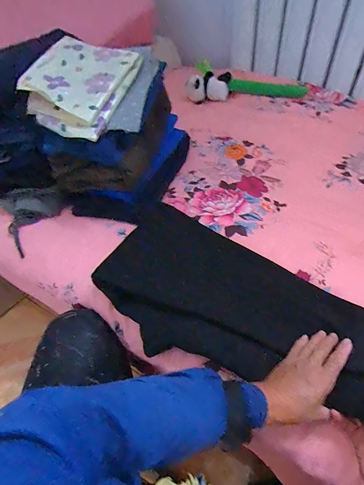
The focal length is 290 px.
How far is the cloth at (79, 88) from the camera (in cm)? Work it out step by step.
Opposite edges: (115, 48), (61, 136)
True size: about 18.6 cm
Size in pixels = sqrt((115 - 61)^2 + (136 - 48)^2) = 103 px
Distance from the camera = focal length * true size / size in pixels = 290 * 18.6 / 103 = 52.4 cm
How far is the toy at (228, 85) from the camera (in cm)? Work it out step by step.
Opposite edges: (185, 92), (306, 87)
True size: about 37.0 cm
Size in pixels = sqrt((306 - 185)^2 + (92 - 87)^2) = 121 px
Distance from the camera = focal length * true size / size in pixels = 290 * 37.0 / 121 = 88.7 cm
